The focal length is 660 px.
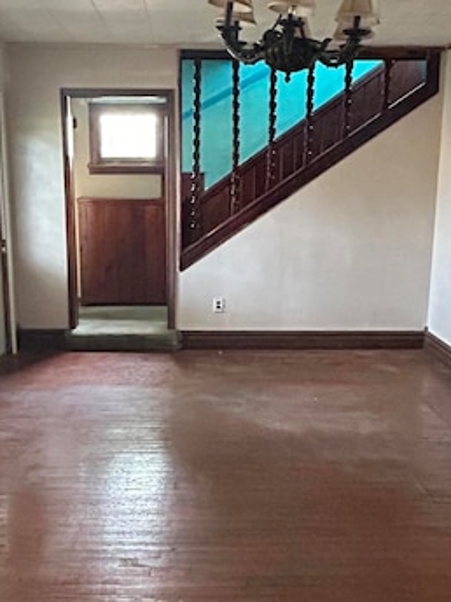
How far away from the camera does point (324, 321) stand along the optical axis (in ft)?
19.0

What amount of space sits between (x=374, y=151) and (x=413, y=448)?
2.74 metres

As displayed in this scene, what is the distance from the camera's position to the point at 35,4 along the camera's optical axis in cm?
391

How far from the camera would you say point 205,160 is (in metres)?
6.36

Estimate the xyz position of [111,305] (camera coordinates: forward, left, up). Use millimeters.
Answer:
(6854, 1209, -46)

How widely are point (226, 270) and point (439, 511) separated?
302 cm

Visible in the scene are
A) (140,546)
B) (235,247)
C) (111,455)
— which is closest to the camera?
(140,546)

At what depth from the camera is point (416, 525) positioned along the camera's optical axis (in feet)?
9.62

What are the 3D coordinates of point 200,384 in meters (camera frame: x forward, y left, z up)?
(4.79, 0.19, -0.60)

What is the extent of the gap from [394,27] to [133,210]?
3096mm

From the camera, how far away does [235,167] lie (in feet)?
18.6

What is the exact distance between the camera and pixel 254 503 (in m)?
3.08

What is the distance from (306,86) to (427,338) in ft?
7.90

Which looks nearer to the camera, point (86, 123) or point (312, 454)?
point (312, 454)

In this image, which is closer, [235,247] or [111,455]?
[111,455]

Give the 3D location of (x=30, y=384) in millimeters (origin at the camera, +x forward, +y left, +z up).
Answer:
(4744, 1425, -604)

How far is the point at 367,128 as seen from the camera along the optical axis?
5.53 m

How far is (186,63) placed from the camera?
5.62 metres

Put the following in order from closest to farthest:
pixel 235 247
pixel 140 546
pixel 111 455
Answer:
pixel 140 546, pixel 111 455, pixel 235 247

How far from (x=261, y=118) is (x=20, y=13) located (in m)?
2.65

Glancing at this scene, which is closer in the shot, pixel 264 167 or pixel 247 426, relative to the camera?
pixel 247 426

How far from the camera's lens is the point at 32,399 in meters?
4.41

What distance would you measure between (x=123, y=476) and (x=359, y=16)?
234 cm
